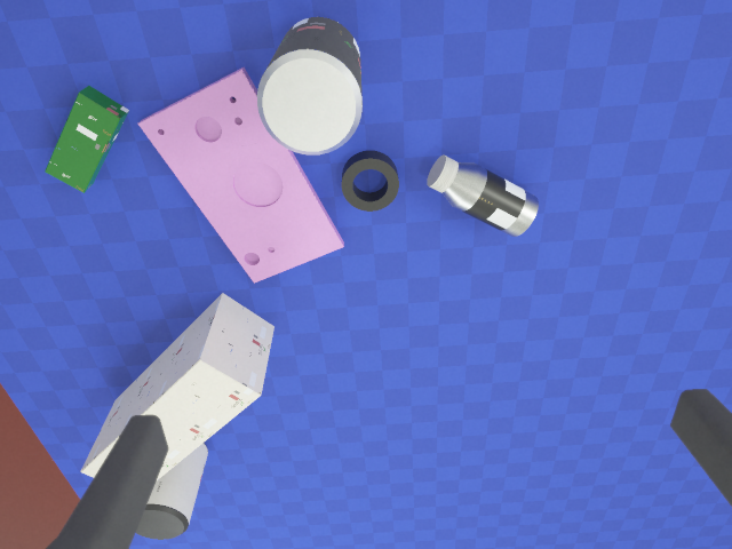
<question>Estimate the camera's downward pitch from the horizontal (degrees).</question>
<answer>55</answer>
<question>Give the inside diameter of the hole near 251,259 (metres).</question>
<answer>0.016</answer>
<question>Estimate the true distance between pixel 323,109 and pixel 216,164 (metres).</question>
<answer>0.175</answer>
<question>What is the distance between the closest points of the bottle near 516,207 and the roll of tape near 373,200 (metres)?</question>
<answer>0.025</answer>
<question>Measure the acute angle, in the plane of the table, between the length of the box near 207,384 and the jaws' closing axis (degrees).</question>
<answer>45</answer>
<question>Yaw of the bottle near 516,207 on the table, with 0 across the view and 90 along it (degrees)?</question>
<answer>29</answer>
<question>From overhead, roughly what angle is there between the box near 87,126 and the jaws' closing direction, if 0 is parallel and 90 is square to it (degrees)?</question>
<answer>51</answer>
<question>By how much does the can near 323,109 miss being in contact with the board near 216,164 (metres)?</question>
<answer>0.026</answer>
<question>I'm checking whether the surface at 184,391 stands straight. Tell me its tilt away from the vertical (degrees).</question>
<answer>90</answer>
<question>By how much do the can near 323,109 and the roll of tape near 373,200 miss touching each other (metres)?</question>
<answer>0.052</answer>
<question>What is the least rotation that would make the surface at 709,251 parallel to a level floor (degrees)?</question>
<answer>0</answer>
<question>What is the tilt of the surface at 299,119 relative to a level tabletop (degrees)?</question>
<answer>0</answer>
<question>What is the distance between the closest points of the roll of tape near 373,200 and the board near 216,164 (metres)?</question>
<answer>0.027</answer>
